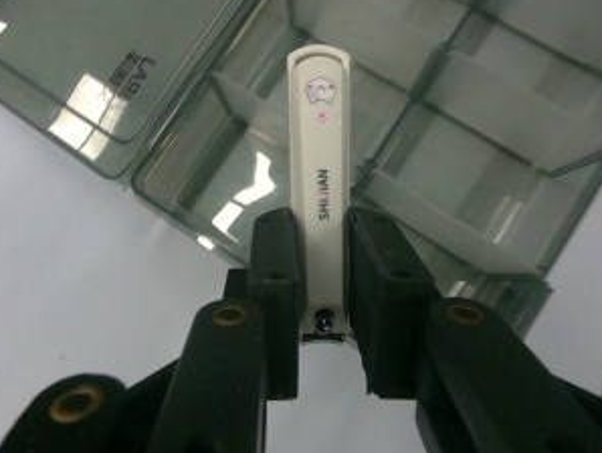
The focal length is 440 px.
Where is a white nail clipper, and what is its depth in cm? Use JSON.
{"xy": [318, 63], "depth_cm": 9.3}
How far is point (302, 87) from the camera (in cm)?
9.4
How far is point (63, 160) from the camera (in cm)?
19.8
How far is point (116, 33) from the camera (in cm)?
19.3
